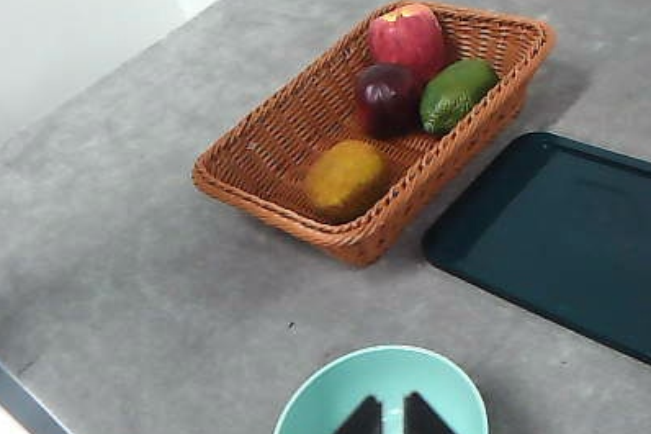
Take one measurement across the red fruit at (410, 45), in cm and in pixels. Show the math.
Physical size ~ 6.2 cm
Edge pixels: (375, 60), (440, 33)
Size in pixels = sqrt((440 - 375)**2 + (60 - 33)**2) = 70 px
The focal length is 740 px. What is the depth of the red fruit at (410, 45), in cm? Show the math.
Distance from the camera = focal length * physical size / size in pixels = 740 * 6.2 / 70 = 65.5 cm
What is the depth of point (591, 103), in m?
0.641
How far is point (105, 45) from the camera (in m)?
1.584
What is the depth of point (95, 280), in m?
0.621
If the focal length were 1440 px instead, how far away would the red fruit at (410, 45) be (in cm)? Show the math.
Distance from the camera = focal length * physical size / size in pixels = 1440 * 6.2 / 70 = 127.5 cm
